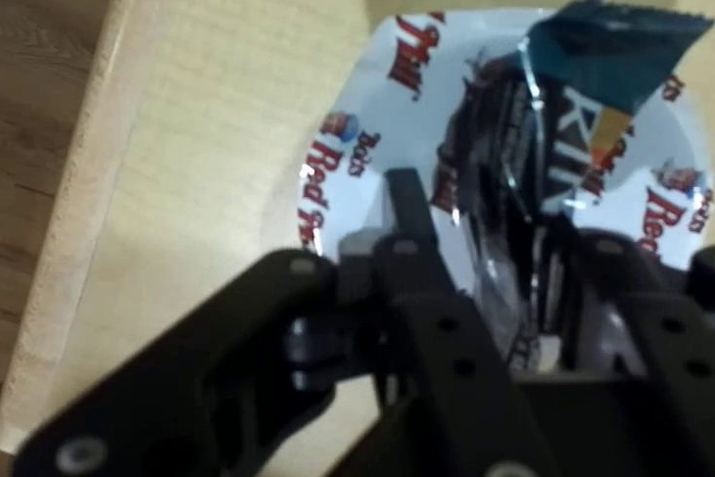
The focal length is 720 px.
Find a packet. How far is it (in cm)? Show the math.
Location: (494, 97)
Edges: (300, 182), (711, 180)
Apparent size = sqrt((711 - 300)^2 + (182 - 180)^2) = 411 px
Physical size: about 9.4 cm
Depth = focal length * physical size / apparent size = 720 * 9.4 / 411 = 16.5 cm
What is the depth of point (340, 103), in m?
0.164
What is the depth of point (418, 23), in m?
0.157
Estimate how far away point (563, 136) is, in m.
0.142
